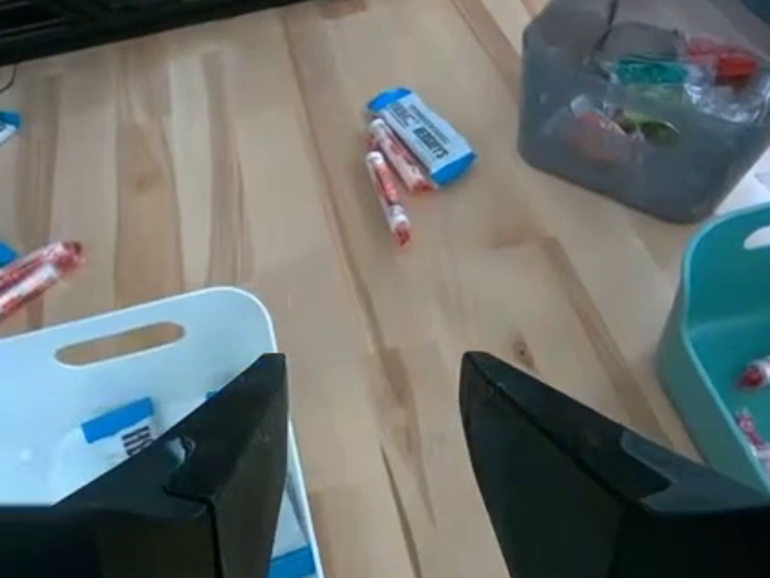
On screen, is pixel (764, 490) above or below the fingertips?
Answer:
below
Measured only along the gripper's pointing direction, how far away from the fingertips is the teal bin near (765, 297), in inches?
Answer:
6.9
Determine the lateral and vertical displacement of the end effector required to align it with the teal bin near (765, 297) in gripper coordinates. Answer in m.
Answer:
right by 0.203; down by 0.055
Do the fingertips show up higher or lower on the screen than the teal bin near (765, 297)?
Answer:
lower
